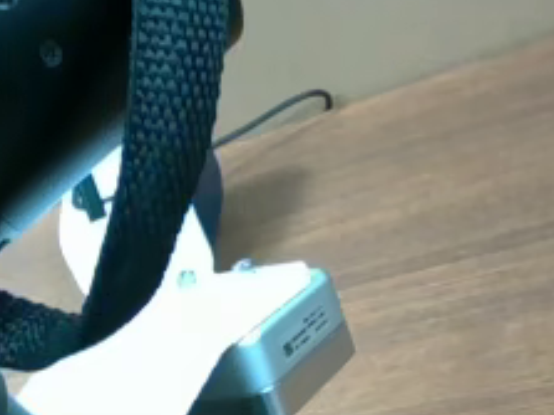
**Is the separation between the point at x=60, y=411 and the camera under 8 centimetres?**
no

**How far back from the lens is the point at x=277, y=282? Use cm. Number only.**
18.3

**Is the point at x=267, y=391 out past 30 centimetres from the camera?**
no

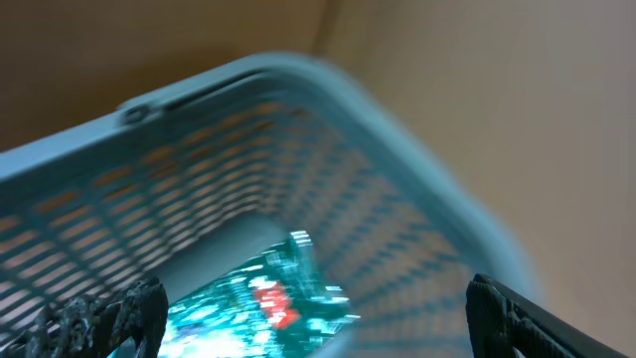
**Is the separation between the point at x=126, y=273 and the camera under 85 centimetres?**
yes

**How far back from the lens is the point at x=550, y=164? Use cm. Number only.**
44.9

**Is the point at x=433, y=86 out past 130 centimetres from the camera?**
no

